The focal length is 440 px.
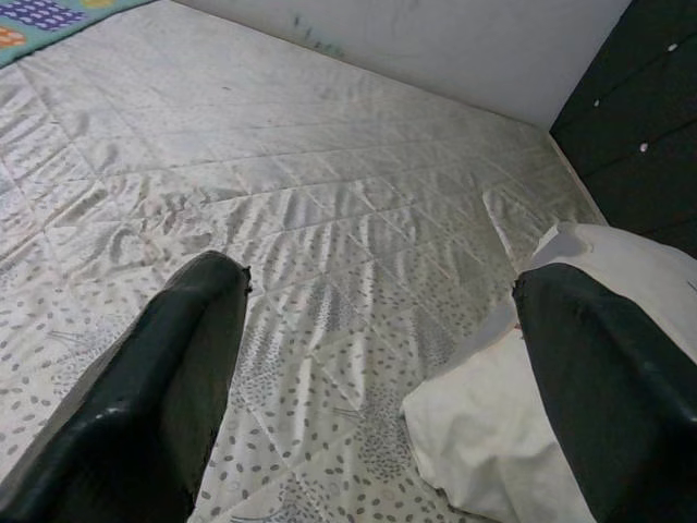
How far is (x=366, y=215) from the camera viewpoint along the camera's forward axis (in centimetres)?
74.9

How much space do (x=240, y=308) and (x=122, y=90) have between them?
0.869m

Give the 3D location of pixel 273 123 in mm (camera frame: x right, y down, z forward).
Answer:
(-143, -273, 884)

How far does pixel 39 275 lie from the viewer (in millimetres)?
483

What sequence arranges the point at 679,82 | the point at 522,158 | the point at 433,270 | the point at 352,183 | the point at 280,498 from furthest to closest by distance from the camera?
the point at 522,158 > the point at 679,82 > the point at 352,183 > the point at 433,270 > the point at 280,498

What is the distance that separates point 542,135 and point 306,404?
3.824 ft

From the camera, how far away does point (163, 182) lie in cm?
65.5

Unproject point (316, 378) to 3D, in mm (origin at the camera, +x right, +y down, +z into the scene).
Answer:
(-32, 130, 490)

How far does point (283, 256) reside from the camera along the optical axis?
61.5cm

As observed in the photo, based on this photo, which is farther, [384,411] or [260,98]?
[260,98]

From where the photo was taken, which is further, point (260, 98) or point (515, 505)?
point (260, 98)

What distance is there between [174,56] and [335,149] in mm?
436

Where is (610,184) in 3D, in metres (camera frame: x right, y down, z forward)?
(0.626, -0.180, 1.041)

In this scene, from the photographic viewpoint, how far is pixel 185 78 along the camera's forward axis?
0.914m

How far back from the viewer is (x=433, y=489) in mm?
439

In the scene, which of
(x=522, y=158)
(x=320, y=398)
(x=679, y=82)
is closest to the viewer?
(x=320, y=398)

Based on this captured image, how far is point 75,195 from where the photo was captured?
586mm

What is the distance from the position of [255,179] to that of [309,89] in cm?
43.5

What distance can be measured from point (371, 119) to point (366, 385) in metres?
0.713

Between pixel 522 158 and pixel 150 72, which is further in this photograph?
pixel 522 158

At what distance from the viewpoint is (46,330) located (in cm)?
44.0

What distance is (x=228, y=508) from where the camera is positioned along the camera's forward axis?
37.4 centimetres

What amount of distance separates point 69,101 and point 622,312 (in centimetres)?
87.9
